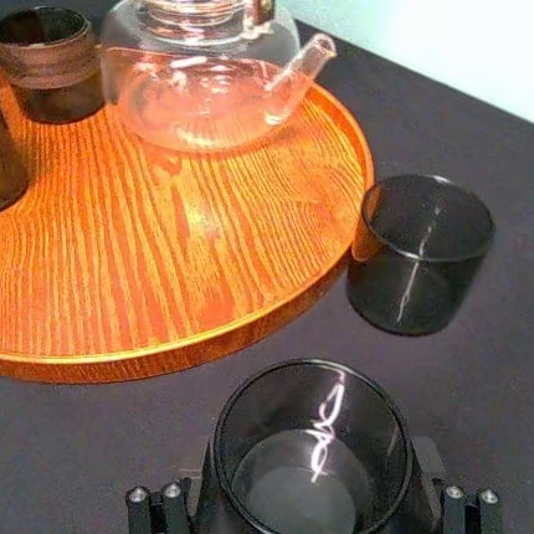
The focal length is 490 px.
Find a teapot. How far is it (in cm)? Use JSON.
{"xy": [205, 73], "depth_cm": 30.6}
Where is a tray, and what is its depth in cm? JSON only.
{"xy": [144, 260], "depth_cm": 28.2}
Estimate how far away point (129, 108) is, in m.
0.328
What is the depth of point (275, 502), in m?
0.188
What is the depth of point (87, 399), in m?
0.228
